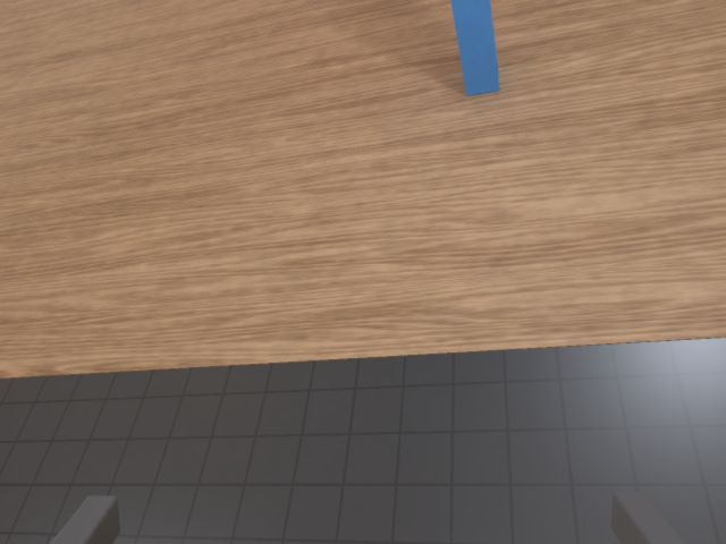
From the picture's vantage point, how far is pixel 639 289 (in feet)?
4.280

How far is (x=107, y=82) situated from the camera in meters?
2.648

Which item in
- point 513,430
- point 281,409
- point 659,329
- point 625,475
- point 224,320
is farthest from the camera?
point 224,320

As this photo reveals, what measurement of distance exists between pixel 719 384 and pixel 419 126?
61.15 inches

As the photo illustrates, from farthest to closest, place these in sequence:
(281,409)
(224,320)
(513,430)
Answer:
(224,320), (281,409), (513,430)

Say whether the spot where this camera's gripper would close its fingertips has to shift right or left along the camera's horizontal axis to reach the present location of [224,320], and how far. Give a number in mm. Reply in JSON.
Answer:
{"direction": "left", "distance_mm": 351}

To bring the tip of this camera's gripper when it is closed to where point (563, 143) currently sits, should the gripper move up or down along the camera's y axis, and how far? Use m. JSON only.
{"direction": "up", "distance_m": 0.394}

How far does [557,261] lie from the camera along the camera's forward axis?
140.8cm

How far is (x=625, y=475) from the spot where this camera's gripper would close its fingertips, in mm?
307

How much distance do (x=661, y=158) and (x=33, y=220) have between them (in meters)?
1.942

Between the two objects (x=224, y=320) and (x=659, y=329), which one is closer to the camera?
(x=659, y=329)

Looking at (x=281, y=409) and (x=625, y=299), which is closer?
(x=281, y=409)

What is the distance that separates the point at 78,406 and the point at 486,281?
103.7 cm

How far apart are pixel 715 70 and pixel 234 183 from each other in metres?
1.402

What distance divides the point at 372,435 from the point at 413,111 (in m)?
1.608

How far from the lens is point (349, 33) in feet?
7.724

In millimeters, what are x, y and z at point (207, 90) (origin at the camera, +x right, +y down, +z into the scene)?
(-595, -694, 2367)

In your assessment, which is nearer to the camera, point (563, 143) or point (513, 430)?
point (513, 430)

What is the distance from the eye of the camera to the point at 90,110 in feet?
8.265

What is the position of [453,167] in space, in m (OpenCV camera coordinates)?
(0.248, -0.289, 1.709)

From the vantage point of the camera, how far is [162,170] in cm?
208.8

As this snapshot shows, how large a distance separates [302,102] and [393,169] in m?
0.546

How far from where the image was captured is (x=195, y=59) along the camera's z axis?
2.562 m

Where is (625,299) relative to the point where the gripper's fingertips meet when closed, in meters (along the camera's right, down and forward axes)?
(0.548, 0.007, 1.165)

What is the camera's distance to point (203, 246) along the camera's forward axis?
1.775 metres

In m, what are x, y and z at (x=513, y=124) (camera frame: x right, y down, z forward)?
(0.426, -0.419, 1.758)

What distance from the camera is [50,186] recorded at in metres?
2.217
